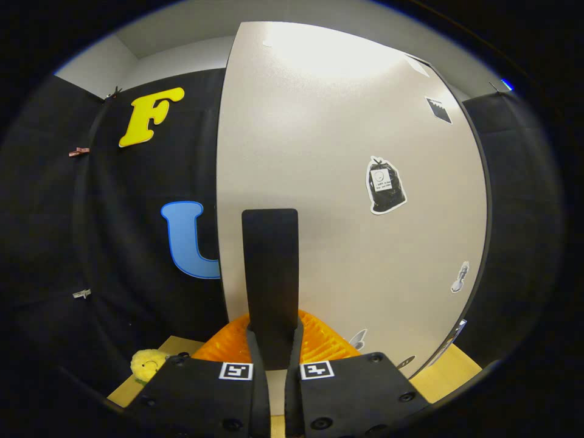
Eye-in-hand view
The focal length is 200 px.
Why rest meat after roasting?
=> Resting helps the meat keep its juices when it is cut.
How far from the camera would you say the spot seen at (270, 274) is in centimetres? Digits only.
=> 10.0
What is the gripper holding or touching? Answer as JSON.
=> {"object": "flat, dark rectangular piece", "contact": "appears held between the fingers"}
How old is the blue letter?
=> Can't tell from the photo.
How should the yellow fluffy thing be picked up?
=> Squeeze it gently, since it looks soft.
